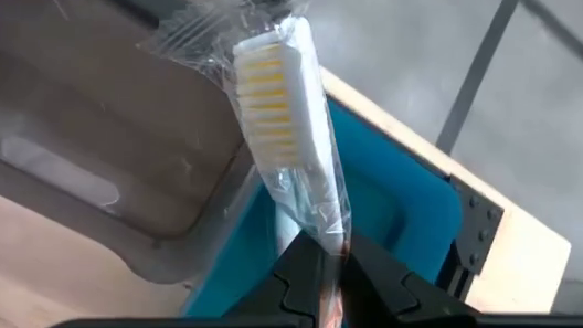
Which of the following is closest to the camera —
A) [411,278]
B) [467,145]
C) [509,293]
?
[411,278]

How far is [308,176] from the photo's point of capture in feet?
0.30

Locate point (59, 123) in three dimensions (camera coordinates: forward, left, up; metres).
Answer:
(0.222, 0.143, 0.025)

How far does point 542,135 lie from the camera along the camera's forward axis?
1.15 metres

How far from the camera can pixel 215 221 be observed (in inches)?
9.54

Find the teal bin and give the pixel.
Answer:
(407, 215)

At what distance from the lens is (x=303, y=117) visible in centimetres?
8.9

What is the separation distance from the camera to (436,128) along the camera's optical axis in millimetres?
1025

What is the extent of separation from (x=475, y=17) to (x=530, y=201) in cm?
60.8

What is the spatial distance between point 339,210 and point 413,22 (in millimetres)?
1103

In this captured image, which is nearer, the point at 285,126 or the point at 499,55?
the point at 285,126

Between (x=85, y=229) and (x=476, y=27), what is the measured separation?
124.6 cm

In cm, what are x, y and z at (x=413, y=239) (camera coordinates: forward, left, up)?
(21.8, -7.6, -4.7)

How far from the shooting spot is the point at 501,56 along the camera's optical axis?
1141 mm

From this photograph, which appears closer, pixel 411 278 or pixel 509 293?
pixel 411 278

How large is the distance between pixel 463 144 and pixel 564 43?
2.012ft

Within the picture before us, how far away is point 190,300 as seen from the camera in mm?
226

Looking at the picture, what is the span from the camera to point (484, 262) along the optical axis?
27.4 cm
